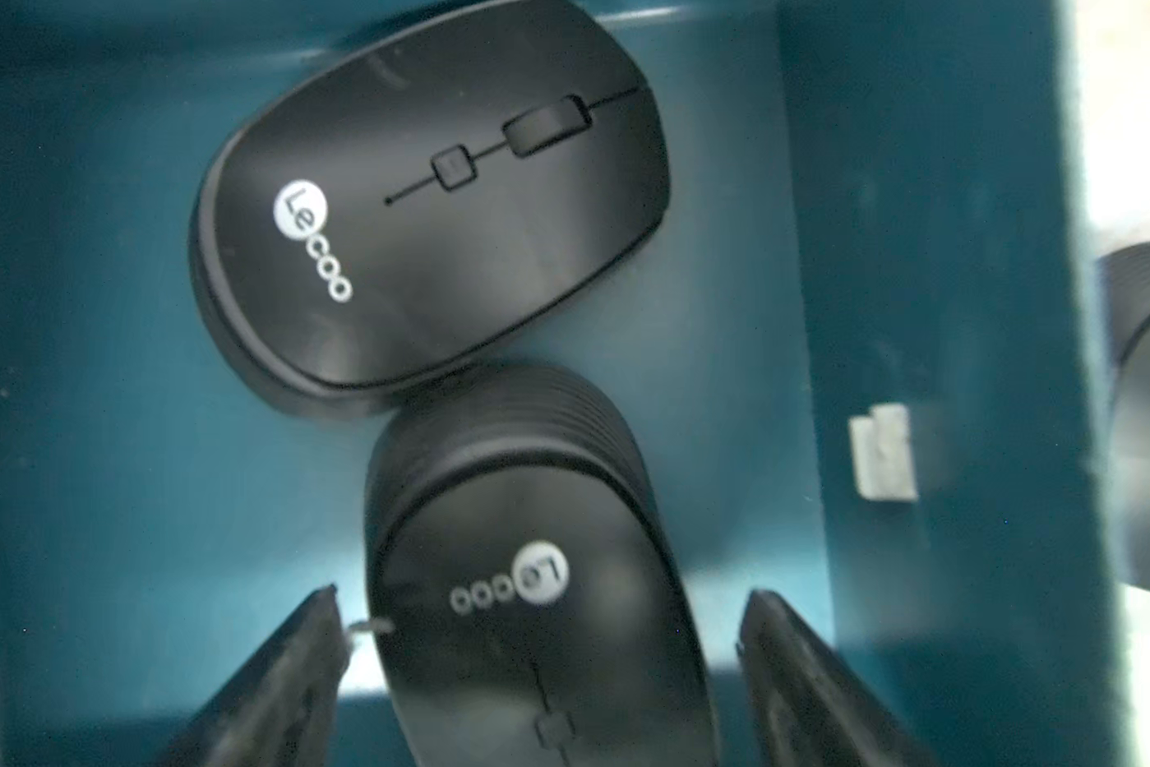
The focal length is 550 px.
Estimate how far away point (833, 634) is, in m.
0.138
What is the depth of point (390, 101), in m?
0.104
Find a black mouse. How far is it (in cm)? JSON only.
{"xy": [454, 175], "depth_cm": 10.3}
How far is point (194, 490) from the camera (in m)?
0.131
